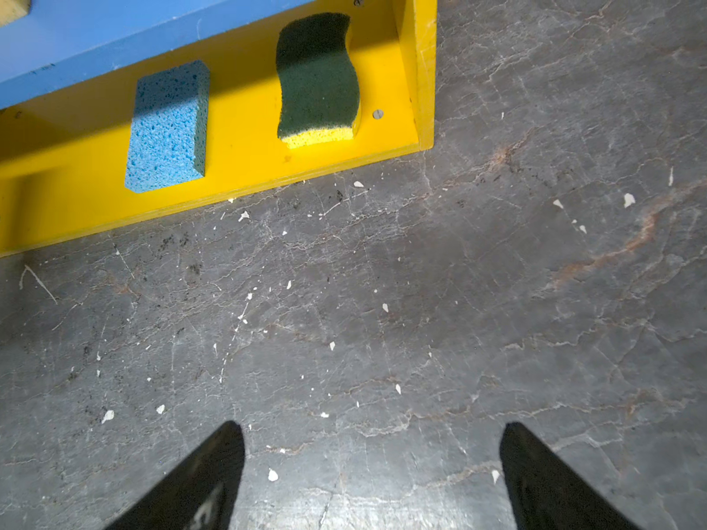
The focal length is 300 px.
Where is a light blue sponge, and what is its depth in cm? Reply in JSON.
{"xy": [166, 155], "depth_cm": 27.9}
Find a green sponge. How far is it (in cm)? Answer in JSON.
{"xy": [319, 115], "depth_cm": 24.6}
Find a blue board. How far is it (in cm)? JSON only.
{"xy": [75, 39], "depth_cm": 15.0}
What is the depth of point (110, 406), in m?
0.259
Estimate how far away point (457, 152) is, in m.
0.253
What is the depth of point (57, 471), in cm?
25.4
